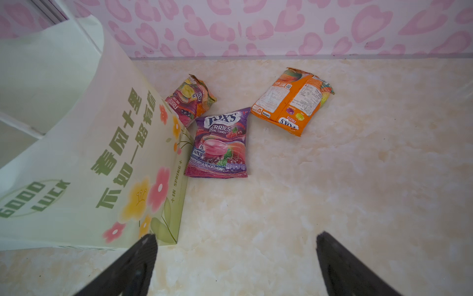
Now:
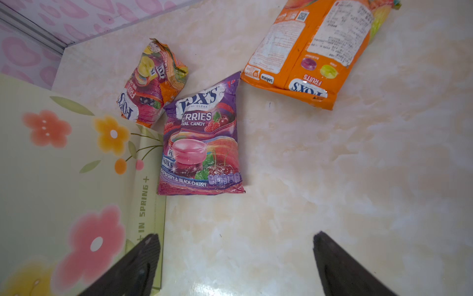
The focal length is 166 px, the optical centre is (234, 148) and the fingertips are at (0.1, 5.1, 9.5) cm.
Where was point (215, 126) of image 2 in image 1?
[233, 135]
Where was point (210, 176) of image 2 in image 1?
[227, 164]
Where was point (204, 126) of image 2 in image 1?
[226, 134]
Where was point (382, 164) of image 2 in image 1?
[324, 168]
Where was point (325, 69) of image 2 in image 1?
[298, 115]
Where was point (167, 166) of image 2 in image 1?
[197, 155]
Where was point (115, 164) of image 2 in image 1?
[174, 144]
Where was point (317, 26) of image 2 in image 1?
[295, 93]
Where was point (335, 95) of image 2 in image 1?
[302, 129]
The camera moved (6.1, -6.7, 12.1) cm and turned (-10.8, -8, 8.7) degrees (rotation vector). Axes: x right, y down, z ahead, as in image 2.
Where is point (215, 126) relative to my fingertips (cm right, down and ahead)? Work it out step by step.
Match in image 1: (233, 135)
Lens distortion: small
With the camera's turn undone = (233, 135) rotated by (10.8, 8, -8.7) degrees = (252, 101)
Shift in x = 252 - 215 = 37 px
Pixels from centre = 252 - 234 = 18 px
Depth = (focal length * move right - pixels from centre * move ahead) / shift = (166 * 6.1 - 18 * 12.1) / 37 = (1012.6 - 217.8) / 37 = 794.8 / 37 = 21.5 cm
Right of the camera = (x - centre x) * depth / focal length = (215 - 234) * 21.5 / 166 = -2.5 cm
Down from the camera = (y - centre y) * depth / focal length = (126 - 148) * 21.5 / 166 = -2.8 cm
From the fingertips = (right, down, depth) - fingertips = (-2.5, -2.8, 21.5) - (0.1, 5.1, 9.5) = (-2.6, -7.9, 12.0) cm
Between the fingers? no
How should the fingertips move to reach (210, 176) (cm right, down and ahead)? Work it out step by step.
Match in image 1: (227, 164)
Lens distortion: small
With the camera's turn undone = (227, 164) rotated by (10.8, 8, -8.7) degrees = (250, 132)
Shift in y = 132 - 176 = -44 px
Pixels from centre = 132 - 148 = -16 px
Depth = (focal length * move down - pixels from centre * move ahead) / shift = (166 * (-6.7) - (-16) * 12.1) / (-44) = (-1112.2 - (-193.6)) / (-44) = -918.6 / (-44) = 20.9 cm
Right of the camera ~ -3.0 cm
Down from the camera ~ 3.3 cm
From the fingertips = (right, down, depth) - fingertips = (-3.0, 3.3, 20.9) - (0.1, 5.1, 9.5) = (-3.1, -1.8, 11.4) cm
Between the fingers? no
